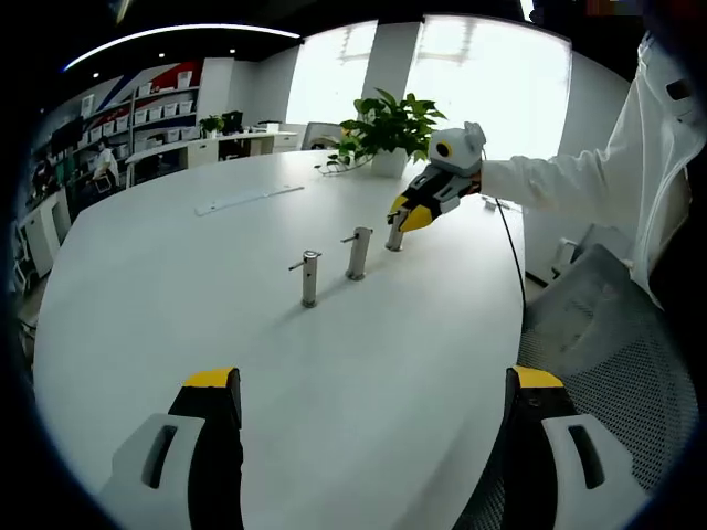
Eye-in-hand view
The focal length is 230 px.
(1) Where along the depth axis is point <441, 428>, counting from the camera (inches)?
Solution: 6.1 in
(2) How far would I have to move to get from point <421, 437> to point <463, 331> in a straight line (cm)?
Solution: 14.2 cm
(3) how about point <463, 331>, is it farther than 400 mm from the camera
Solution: no
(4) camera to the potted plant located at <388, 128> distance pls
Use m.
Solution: 0.740 m
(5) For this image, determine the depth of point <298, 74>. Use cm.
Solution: 296.3 cm
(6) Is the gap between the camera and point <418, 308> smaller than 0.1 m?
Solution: no
